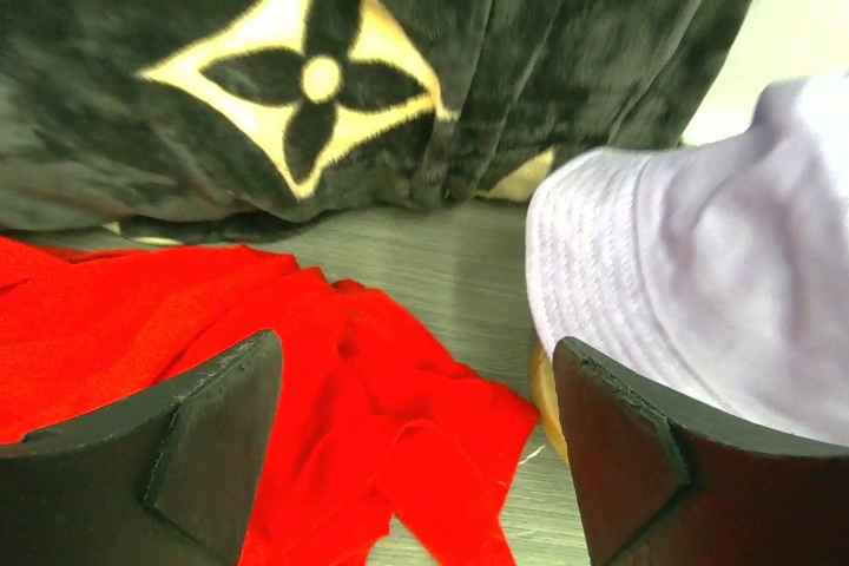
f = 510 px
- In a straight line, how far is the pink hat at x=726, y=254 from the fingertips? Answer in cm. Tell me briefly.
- 11.7 centimetres.
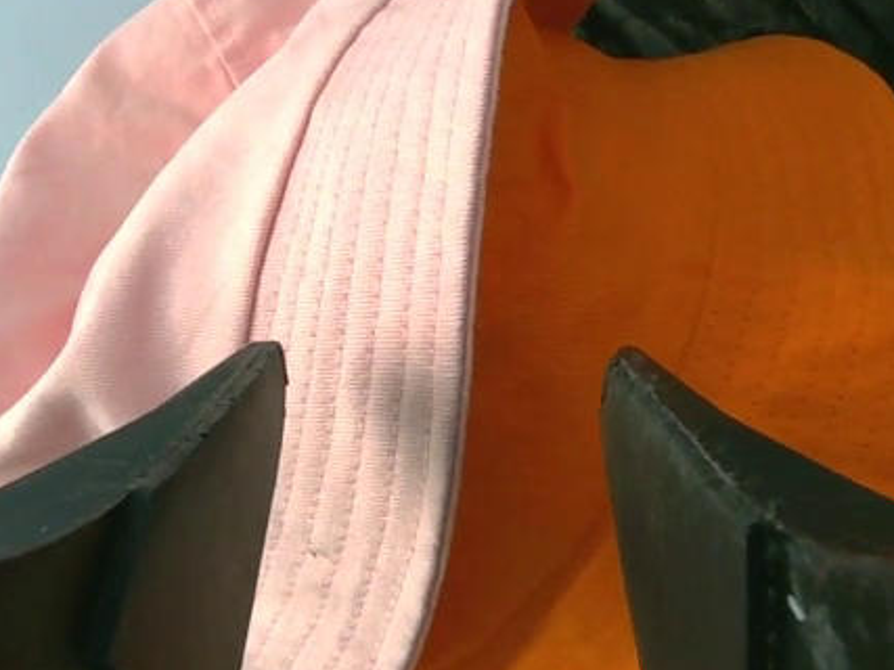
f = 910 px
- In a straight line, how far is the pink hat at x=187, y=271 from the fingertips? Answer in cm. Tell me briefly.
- 6.8 centimetres.
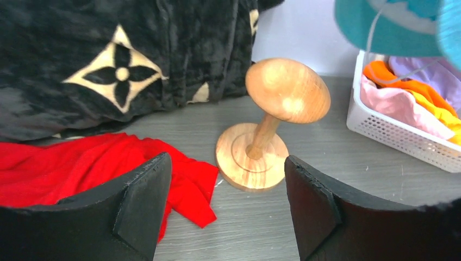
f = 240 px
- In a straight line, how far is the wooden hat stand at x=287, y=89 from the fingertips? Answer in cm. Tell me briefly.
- 17.7 centimetres.
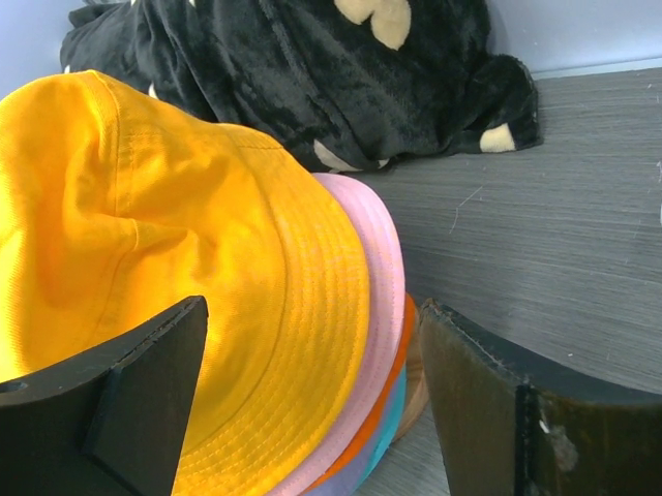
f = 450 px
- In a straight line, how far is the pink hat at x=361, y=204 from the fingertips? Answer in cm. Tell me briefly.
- 14.7 centimetres.
